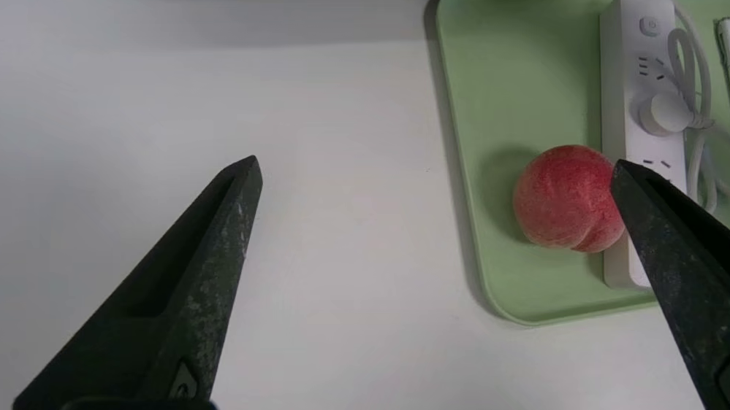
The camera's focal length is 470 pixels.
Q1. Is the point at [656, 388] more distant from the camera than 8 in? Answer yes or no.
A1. Yes

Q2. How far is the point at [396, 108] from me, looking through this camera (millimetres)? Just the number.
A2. 347

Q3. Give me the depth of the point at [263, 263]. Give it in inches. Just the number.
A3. 12.4

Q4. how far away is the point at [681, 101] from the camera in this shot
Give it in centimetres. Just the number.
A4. 31.8

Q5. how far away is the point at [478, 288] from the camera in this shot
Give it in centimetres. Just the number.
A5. 32.3

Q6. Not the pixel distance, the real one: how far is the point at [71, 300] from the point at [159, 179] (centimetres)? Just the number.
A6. 8.8

